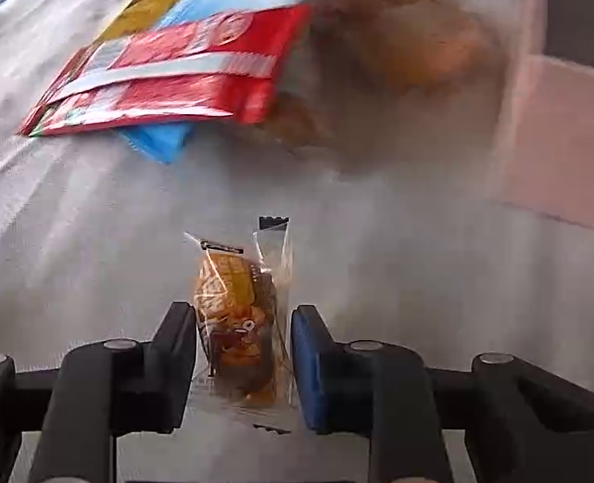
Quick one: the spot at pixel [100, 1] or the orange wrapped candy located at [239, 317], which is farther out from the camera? the spot at pixel [100, 1]
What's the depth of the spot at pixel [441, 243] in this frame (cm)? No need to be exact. 22 centimetres
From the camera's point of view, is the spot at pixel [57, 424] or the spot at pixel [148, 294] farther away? the spot at pixel [148, 294]
